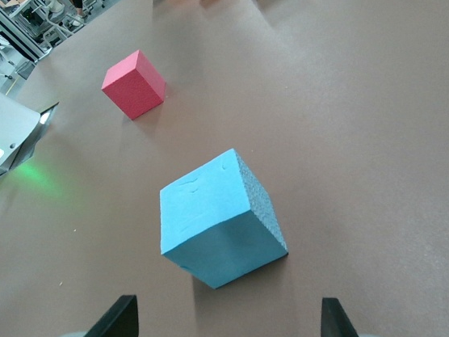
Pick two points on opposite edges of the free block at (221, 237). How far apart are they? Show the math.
True size ≈ 8.1 cm
Endpoints: (190, 173), (239, 275)
Size in pixels = √((239 - 190)² + (275 - 173)²) = 113 px
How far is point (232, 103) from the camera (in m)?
0.37
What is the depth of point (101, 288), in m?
0.29
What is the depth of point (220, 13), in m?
0.57
